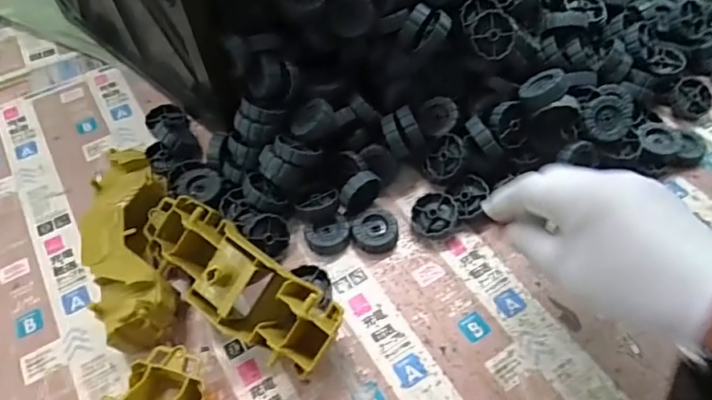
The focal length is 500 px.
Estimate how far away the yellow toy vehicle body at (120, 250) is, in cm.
39.0
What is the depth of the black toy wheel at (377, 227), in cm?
42.3
